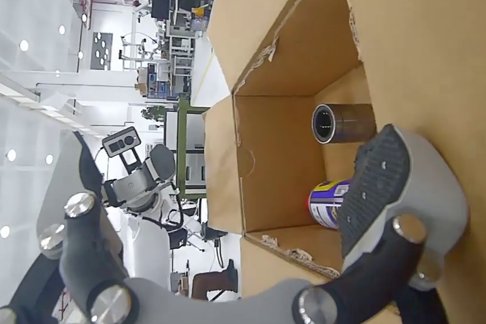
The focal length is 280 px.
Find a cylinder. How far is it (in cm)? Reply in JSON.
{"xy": [325, 200], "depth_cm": 36.4}
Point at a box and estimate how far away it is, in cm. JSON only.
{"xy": [302, 3], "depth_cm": 23.4}
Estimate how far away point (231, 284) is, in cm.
302.7
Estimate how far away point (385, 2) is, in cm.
14.3
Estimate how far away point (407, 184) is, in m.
0.073
